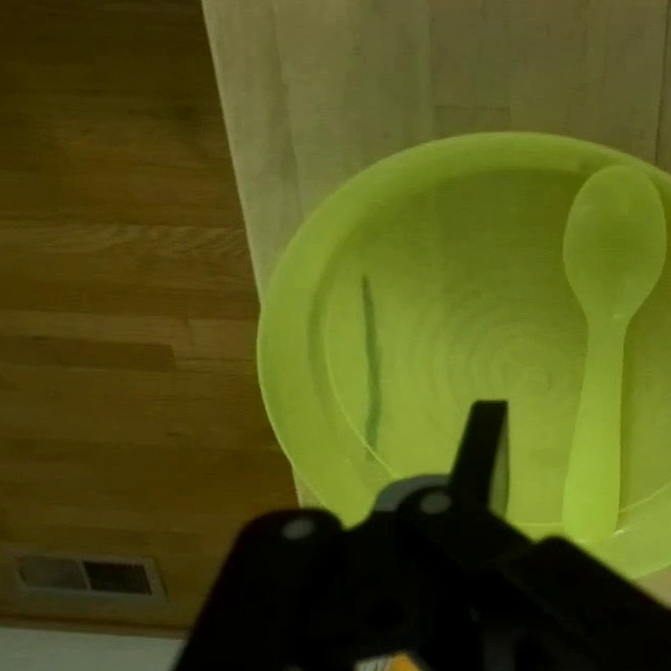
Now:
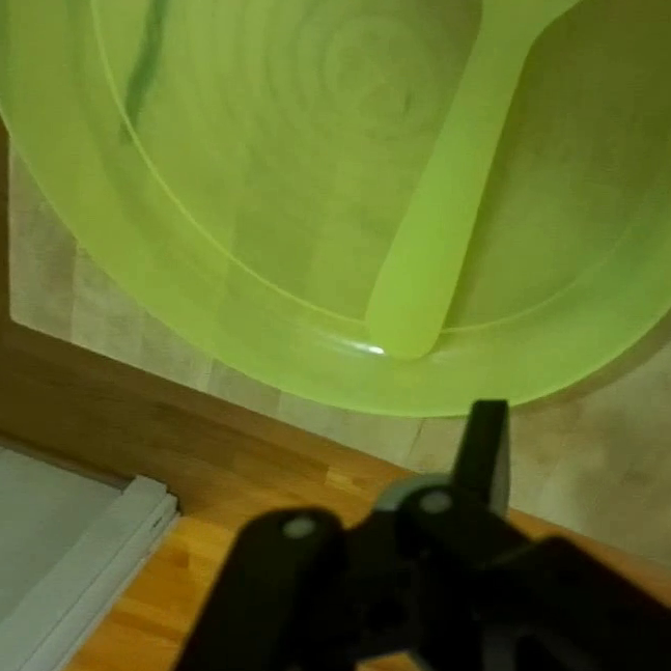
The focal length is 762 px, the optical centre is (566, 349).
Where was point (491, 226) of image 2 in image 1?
[630, 435]
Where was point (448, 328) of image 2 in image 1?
[623, 508]
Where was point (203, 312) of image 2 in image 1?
hidden
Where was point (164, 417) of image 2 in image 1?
hidden
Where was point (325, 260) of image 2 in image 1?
[522, 491]
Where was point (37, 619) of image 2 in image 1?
out of view
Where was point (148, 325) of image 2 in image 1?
hidden
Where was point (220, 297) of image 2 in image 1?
hidden
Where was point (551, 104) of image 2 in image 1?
[647, 349]
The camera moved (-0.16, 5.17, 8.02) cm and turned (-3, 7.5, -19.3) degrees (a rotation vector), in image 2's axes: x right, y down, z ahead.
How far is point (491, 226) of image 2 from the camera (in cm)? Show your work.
In image 1: (630, 435)
Lens distortion: small
Corrected for the turn = (630, 435) rotated by (3, -7.5, 19.3) degrees = (507, 395)
Shift in y = 395 - 226 = 169 px
Pixels from centre = 395 - 349 = 46 px
Depth = (focal length · move down - pixels from centre · move ahead) / shift = (762 · 5.17 - 46 · 8.02) / 169 = (3939.54 - 368.92) / 169 = 3570.62 / 169 = 21.1 cm
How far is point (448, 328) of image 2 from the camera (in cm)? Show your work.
In image 1: (623, 508)
Lens distortion: small
Corrected for the turn = (623, 508) rotated by (3, -7.5, 19.3) degrees = (476, 461)
Shift in y = 461 - 328 = 133 px
Pixels from centre = 461 - 349 = 112 px
Depth = (focal length · move down - pixels from centre · move ahead) / shift = (762 · 5.17 - 112 · 8.02) / 133 = (3939.54 - 898.24) / 133 = 3041.3 / 133 = 22.9 cm
